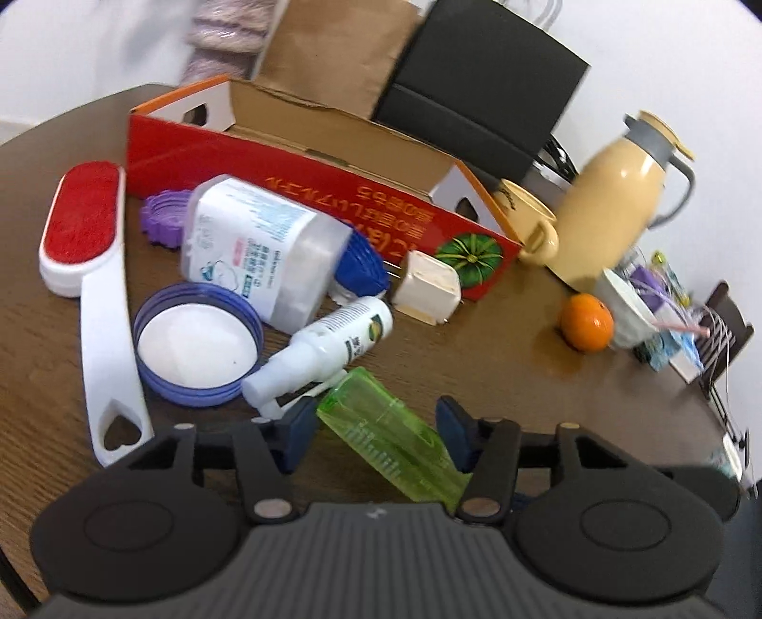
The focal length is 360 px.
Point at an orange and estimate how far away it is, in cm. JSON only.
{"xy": [586, 323], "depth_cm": 32.9}
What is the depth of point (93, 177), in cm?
17.1
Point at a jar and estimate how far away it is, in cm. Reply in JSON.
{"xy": [262, 248], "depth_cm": 15.9}
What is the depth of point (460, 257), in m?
0.284
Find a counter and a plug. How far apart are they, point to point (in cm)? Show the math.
Counter: at (499, 347), depth ≈ 28.8 cm
Plug: at (426, 288), depth ≈ 24.5 cm
Gap in the image plane ≈ 8.3 cm
Depth gap = 28.8 - 24.5 = 4.3 cm
Total distance = √(gap in the image plane² + depth gap²) = √(8.3² + 4.3²) = 9.3 cm
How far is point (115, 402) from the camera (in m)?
0.107
